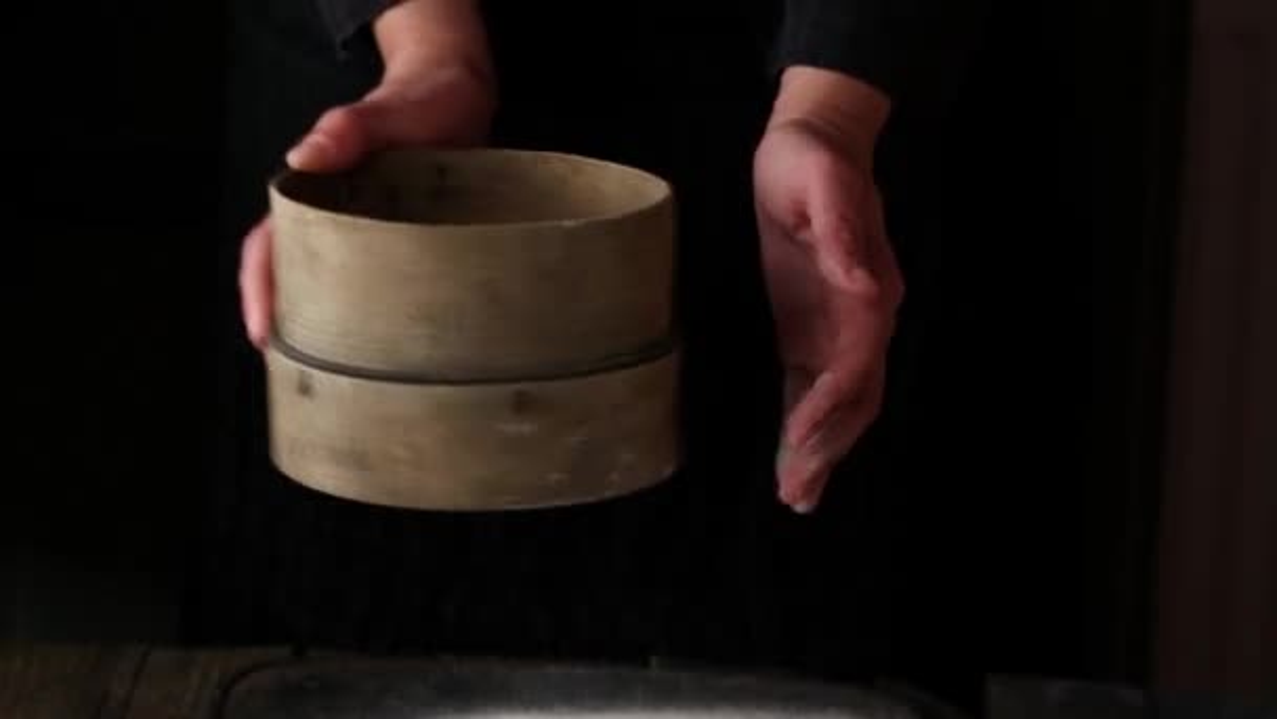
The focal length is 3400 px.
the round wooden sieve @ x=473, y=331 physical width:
0.18 m.
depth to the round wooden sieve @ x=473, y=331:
1.54 m.
